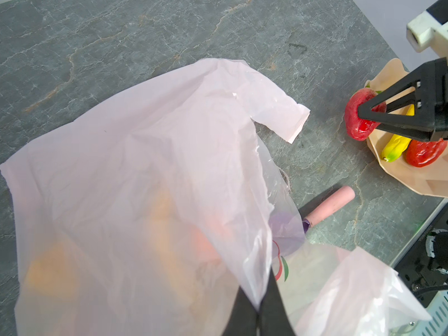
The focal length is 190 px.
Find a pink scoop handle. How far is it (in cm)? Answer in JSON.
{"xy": [344, 194], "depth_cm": 31.6}
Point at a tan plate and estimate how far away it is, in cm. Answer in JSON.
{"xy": [436, 180], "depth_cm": 34.7}
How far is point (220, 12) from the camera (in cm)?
38.3
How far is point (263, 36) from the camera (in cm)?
39.0
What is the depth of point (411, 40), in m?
0.230
